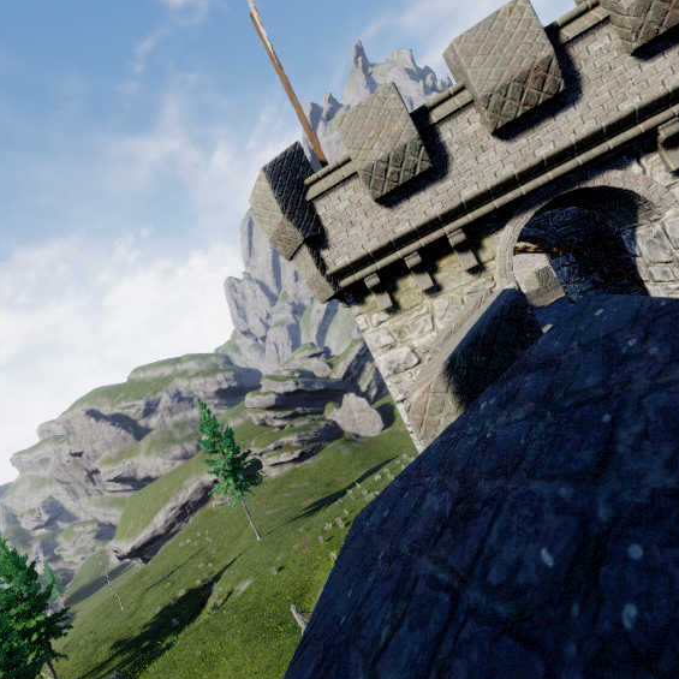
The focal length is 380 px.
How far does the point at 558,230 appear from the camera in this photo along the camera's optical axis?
47.8ft

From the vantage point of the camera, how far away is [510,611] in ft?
1.72

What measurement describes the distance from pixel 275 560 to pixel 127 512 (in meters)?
50.6

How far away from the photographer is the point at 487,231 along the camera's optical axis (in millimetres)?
8034

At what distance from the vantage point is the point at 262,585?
95.4 feet

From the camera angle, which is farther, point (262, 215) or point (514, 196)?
point (262, 215)

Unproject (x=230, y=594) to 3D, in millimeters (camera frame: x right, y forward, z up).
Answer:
(-8501, 30843, -19719)

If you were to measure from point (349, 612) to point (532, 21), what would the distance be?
894 centimetres

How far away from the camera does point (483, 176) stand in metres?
7.48

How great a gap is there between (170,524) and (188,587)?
26980mm

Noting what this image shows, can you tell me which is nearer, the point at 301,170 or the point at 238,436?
the point at 301,170

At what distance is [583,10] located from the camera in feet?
21.8

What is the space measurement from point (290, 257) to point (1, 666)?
31.6 meters

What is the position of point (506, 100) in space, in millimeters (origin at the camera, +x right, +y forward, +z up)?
(3056, 6833, 4391)

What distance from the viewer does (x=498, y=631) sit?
0.52 meters

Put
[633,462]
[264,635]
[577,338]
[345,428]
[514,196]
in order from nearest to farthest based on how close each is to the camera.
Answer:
[633,462], [577,338], [514,196], [264,635], [345,428]

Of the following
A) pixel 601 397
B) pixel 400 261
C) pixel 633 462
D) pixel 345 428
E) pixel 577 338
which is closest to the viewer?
pixel 633 462

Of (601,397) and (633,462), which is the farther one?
(601,397)

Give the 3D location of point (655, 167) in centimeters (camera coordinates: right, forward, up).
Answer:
(593, 704, 324)

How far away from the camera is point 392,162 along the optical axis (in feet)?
24.7

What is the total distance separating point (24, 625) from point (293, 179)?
1557 inches

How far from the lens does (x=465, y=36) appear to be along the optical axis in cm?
678

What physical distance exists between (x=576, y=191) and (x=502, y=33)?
3280 mm
